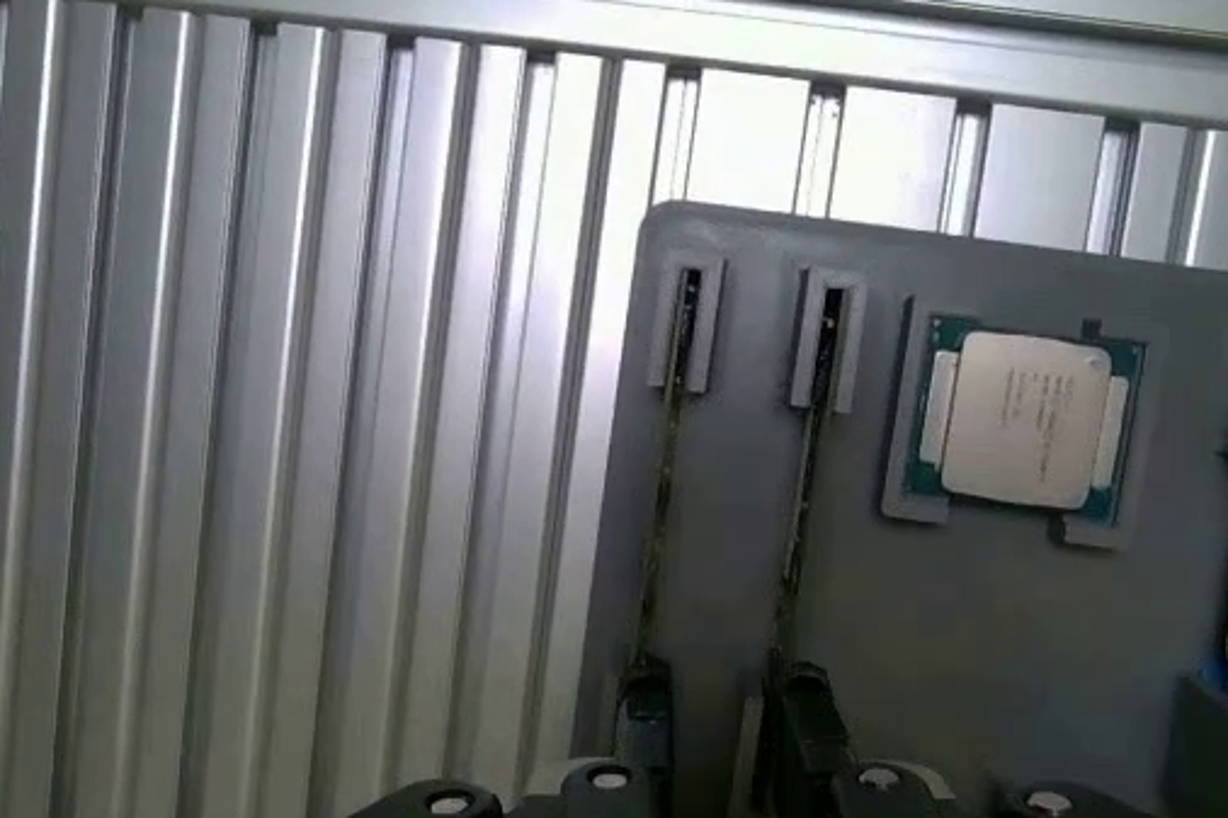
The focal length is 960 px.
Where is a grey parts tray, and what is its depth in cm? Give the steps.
Location: (993, 642)
Opposite edges: (965, 797), (1033, 248)
Size in the image = sqrt((1033 - 965)^2 + (797 - 248)^2) = 553 px
Actual size ≈ 14.9 cm
Depth = focal length * actual size / size in the image = 960 * 14.9 / 553 = 25.9 cm
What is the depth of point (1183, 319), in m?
0.247
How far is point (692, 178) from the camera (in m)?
0.264
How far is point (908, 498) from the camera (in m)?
0.244
